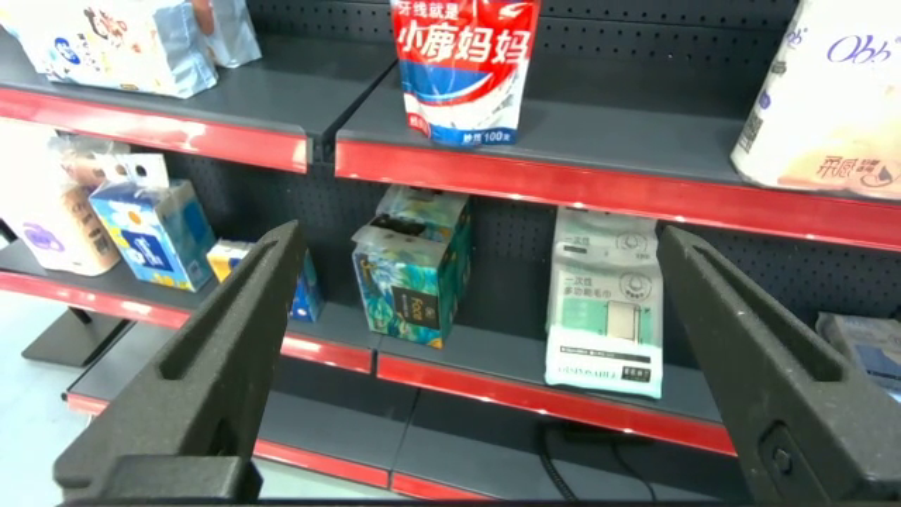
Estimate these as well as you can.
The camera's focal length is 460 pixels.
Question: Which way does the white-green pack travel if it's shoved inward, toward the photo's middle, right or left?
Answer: left

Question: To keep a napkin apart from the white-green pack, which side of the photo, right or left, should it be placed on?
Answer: left

